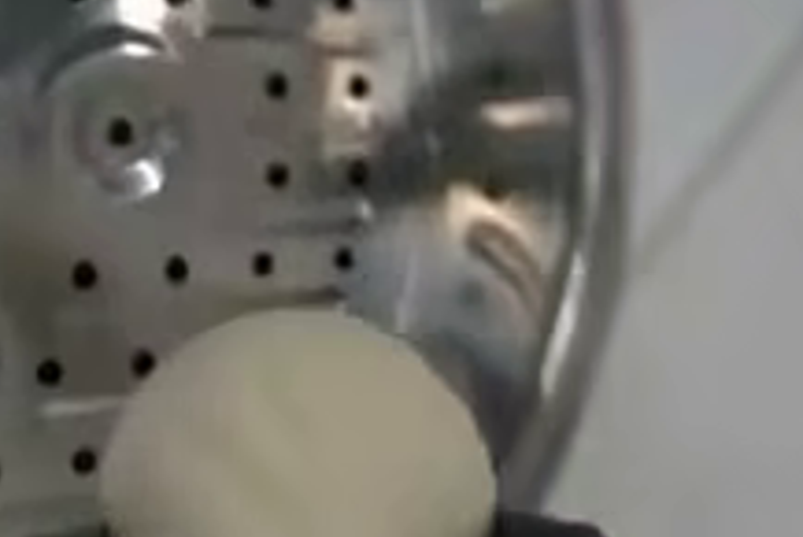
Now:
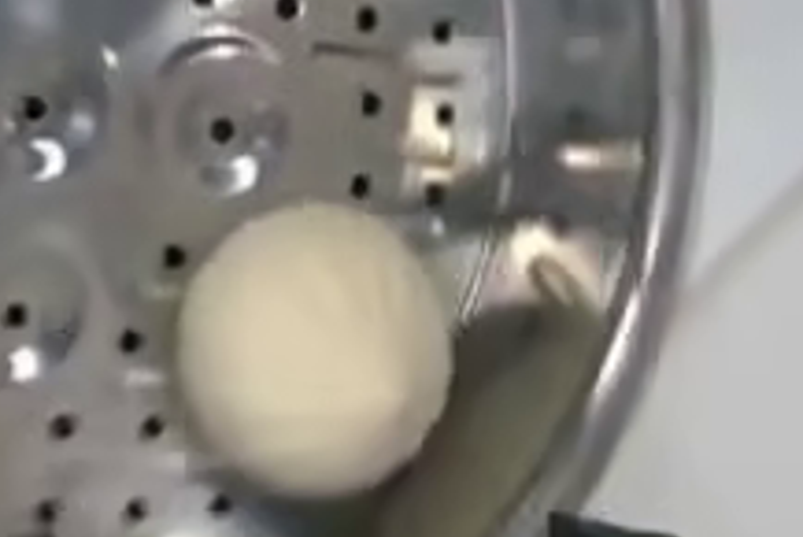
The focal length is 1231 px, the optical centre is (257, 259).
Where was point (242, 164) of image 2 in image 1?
[146, 167]
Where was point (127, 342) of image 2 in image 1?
[45, 374]
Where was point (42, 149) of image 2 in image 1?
out of view
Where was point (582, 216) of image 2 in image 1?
[517, 178]
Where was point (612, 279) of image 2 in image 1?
[554, 243]
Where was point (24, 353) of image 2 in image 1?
out of view
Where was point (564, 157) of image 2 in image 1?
[490, 116]
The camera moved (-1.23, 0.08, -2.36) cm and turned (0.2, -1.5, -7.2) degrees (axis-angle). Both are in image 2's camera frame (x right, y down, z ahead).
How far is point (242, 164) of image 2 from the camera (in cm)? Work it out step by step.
In image 1: (146, 167)
Lens distortion: small
Without the rotation = (146, 167) rotated by (-0.2, 1.5, 7.2) degrees = (190, 160)
Shift in x = 190 - 242 = -52 px
Pixels from centre = 190 - 257 = -67 px
Depth = (focal length * move right - pixels from centre * move ahead) / shift = (1231 * (-1.23) - (-67) * (-2.36)) / (-52) = (-1514.13 - 158.12) / (-52) = -1672.25 / (-52) = 32.2 cm
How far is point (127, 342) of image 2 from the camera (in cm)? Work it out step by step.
In image 1: (45, 374)
Lens distortion: small
Without the rotation = (45, 374) rotated by (-0.2, 1.5, 7.2) degrees = (65, 352)
Shift in x = 65 - 127 = -62 px
Pixels from centre = 65 - 257 = -192 px
Depth = (focal length * move right - pixels from centre * move ahead) / shift = (1231 * (-1.23) - (-192) * (-2.36)) / (-62) = (-1514.13 - 453.12) / (-62) = -1967.25 / (-62) = 31.7 cm
